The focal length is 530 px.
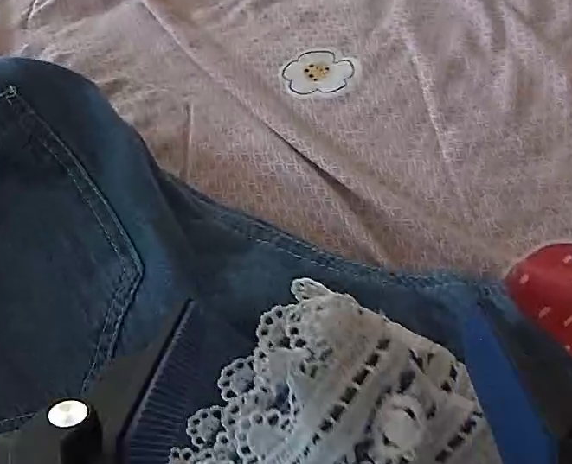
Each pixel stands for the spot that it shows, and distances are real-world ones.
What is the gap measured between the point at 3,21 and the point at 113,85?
0.371 ft

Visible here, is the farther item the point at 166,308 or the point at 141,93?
the point at 141,93

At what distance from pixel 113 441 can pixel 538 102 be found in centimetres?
21.3

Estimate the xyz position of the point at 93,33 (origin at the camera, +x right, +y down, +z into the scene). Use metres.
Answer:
(-0.110, -0.108, 0.269)

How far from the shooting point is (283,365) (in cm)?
12.4

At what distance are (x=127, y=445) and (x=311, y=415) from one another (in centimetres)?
5.2

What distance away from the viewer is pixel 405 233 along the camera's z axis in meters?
0.19

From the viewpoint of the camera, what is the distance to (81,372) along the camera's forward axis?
159 mm

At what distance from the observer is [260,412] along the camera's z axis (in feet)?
0.41

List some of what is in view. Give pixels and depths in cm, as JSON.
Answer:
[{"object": "bed", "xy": [511, 24], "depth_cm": 23.1}]

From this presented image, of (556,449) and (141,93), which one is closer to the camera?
(556,449)

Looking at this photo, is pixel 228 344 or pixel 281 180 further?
pixel 281 180

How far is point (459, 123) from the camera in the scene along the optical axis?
212 millimetres

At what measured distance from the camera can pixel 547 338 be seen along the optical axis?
0.16 meters

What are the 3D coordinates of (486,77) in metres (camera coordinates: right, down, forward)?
(0.091, -0.069, 0.221)

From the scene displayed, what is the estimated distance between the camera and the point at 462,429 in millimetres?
110

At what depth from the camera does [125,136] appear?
185mm

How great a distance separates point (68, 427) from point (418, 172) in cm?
16.6
